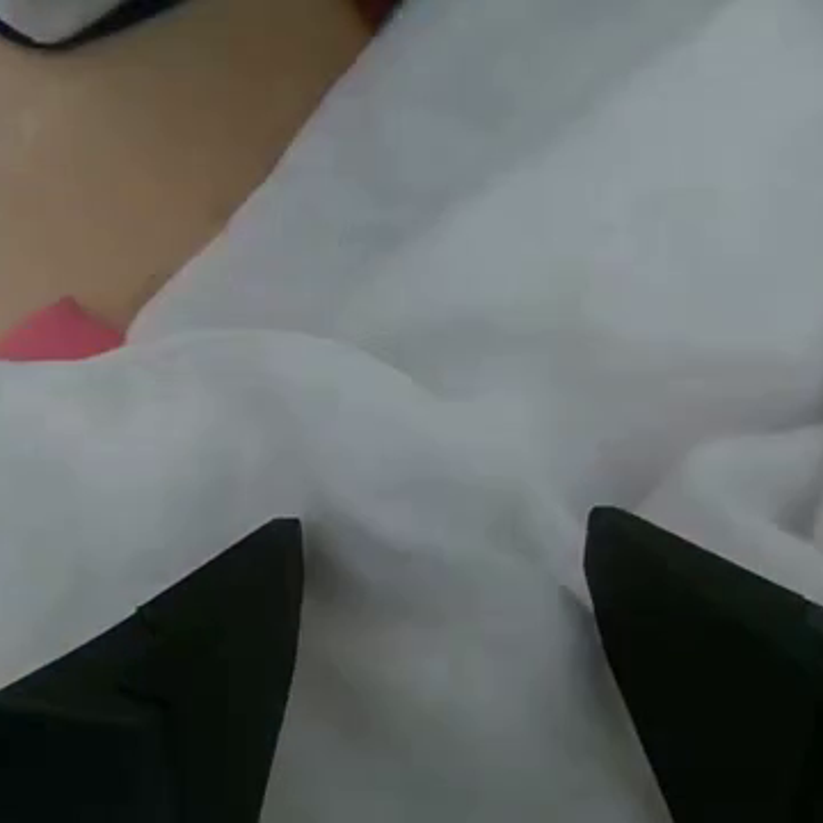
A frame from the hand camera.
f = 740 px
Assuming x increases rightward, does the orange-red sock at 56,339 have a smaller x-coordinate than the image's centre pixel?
Yes

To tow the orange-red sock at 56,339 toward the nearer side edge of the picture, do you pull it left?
Yes

